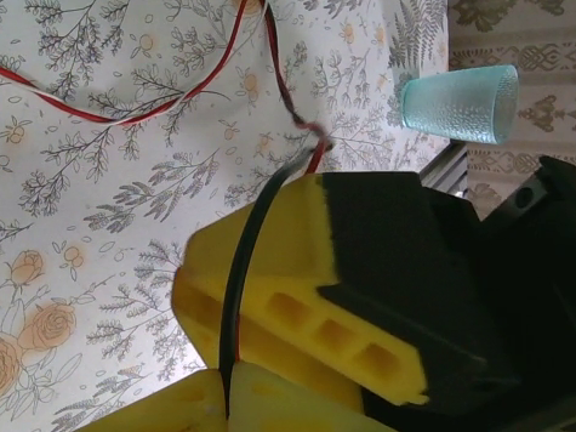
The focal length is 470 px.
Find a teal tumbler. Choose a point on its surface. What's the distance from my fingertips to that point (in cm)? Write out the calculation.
Where the fingertips would meet: at (229, 392), depth ≈ 9.4 cm
Teal tumbler: at (471, 103), depth ≈ 45.4 cm
Forward = object depth - fingertip depth = 45.4 - 9.4 = 36.0 cm
Right of the fingertips ≈ 24.1 cm
Down from the fingertips ≈ -14.6 cm
Total distance = sqrt(forward^2 + right^2 + down^2) = sqrt(36.0^2 + 24.1^2 + (-14.6)^2) = 45.7 cm
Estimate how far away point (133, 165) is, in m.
0.287
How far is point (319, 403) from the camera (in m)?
0.075
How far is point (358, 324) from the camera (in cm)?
10.3
